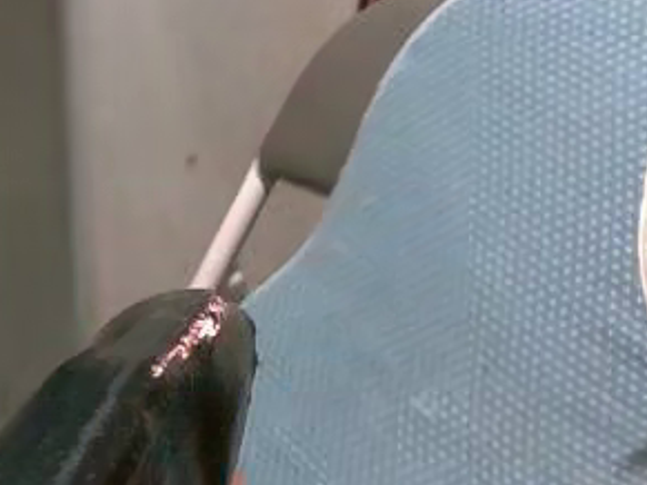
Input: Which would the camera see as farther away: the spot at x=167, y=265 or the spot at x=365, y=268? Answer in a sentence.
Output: Between the spot at x=365, y=268 and the spot at x=167, y=265, the one that lies farther from the camera is the spot at x=167, y=265.
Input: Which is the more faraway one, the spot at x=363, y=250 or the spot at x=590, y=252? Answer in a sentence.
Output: Between the spot at x=363, y=250 and the spot at x=590, y=252, the object deeper in the scene is the spot at x=363, y=250.
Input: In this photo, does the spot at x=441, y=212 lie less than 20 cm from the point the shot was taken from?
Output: no
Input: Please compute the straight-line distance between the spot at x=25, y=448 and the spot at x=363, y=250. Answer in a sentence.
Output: distance from the spot at x=25, y=448 to the spot at x=363, y=250 is roughly 46.9 cm
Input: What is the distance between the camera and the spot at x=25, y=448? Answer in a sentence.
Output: The camera depth at the spot at x=25, y=448 is 7.0 cm.
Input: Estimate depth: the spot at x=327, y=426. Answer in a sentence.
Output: Looking through the camera, the spot at x=327, y=426 is about 51.0 cm away.
